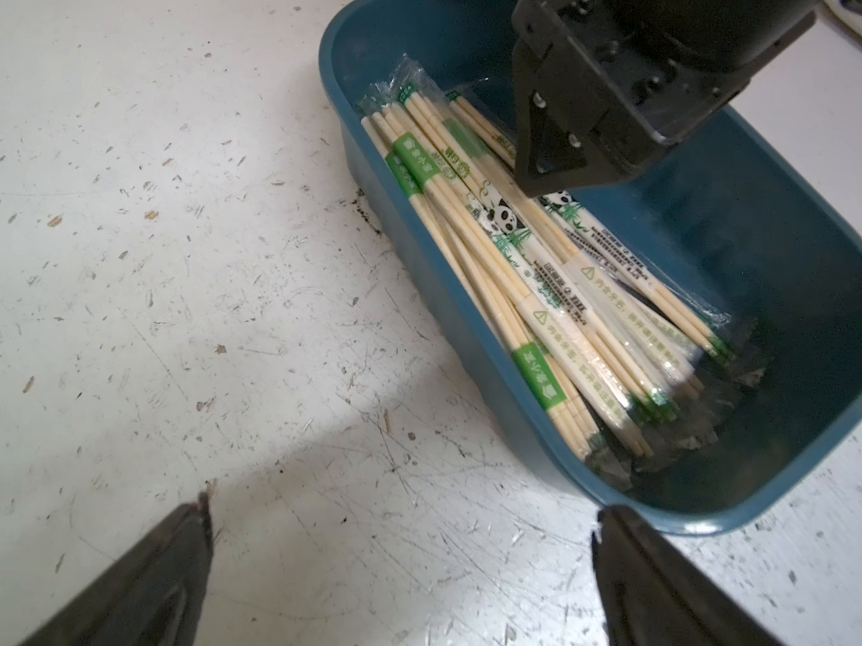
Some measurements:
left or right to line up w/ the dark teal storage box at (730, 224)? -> right
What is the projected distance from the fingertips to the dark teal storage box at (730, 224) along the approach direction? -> 0.143 metres
